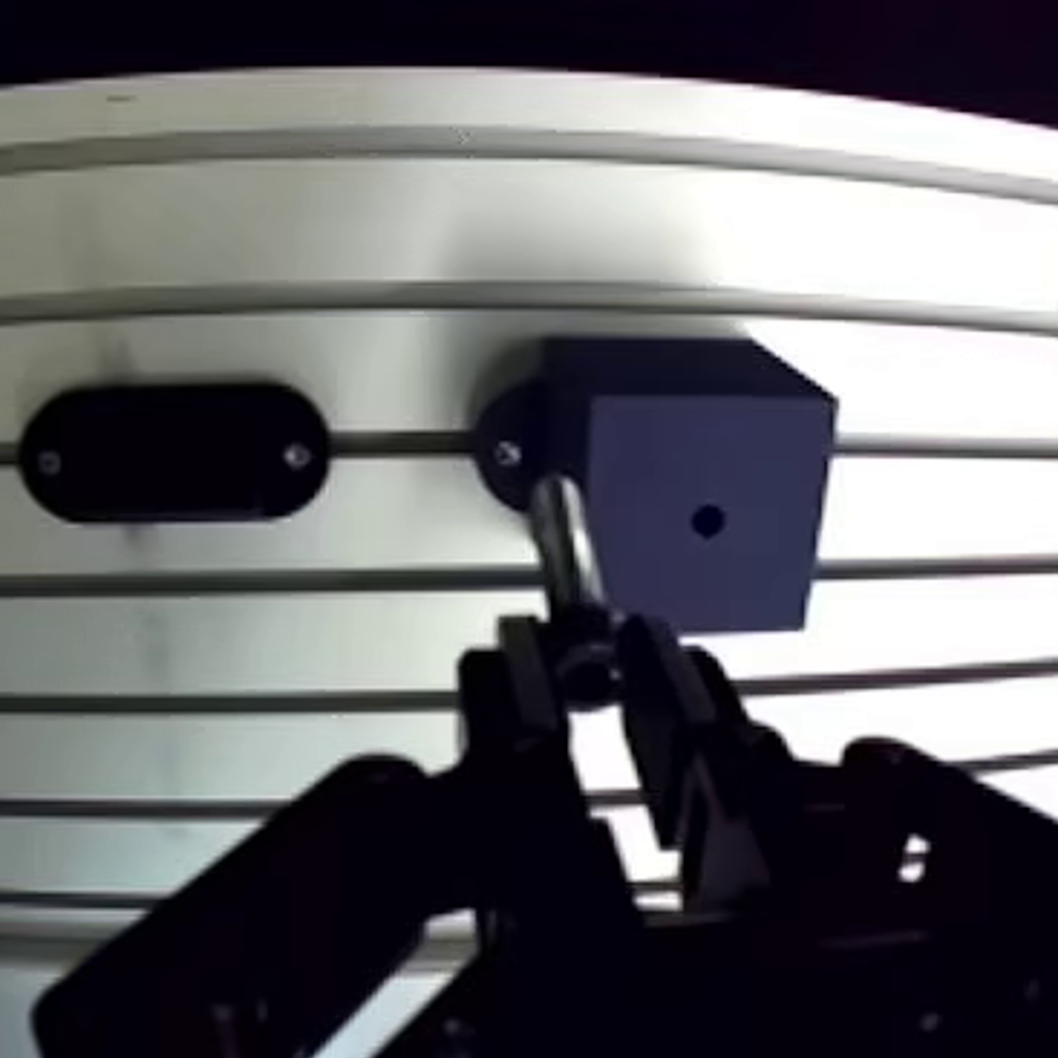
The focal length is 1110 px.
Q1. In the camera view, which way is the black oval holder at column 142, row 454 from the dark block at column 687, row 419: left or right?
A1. left

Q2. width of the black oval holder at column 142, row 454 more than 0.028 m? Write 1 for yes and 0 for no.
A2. 1

